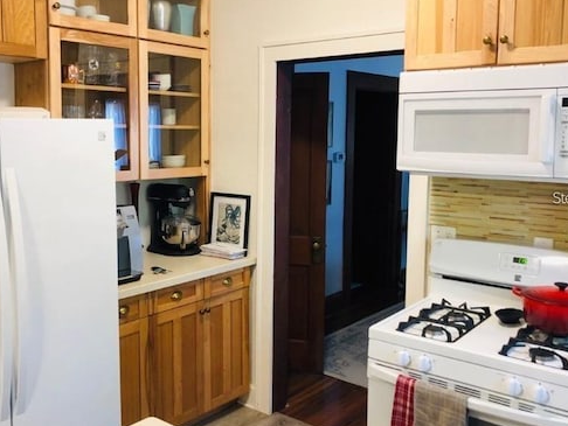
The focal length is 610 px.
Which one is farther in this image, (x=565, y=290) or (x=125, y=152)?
(x=125, y=152)

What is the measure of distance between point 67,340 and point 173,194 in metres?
1.27

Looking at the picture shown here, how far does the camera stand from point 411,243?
9.03 ft

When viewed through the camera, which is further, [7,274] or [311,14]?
[311,14]

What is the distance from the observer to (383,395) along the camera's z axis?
7.17 feet

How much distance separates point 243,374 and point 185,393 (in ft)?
1.52

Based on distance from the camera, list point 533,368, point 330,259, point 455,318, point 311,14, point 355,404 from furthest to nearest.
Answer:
point 330,259 > point 355,404 > point 311,14 > point 455,318 > point 533,368

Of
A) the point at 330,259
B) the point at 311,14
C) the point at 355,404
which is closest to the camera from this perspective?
the point at 311,14

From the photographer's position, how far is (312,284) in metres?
4.01

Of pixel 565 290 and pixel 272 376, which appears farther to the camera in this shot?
pixel 272 376

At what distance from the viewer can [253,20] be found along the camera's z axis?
330 centimetres

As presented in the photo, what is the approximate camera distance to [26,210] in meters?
2.09

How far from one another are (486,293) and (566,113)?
2.77 ft

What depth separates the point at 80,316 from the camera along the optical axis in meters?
2.31

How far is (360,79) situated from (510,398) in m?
3.65

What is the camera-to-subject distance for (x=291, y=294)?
4024mm

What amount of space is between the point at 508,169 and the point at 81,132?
1536 mm

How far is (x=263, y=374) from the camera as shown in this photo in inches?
137

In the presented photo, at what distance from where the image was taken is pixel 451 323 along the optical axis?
223 centimetres

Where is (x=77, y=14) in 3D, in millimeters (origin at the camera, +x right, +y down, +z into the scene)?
(-998, -962, 2852)

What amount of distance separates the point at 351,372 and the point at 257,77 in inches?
81.3

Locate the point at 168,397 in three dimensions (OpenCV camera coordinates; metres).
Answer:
(-0.58, 0.92, 3.02)

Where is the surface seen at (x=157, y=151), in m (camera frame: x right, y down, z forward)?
(-0.71, -0.35, 3.36)
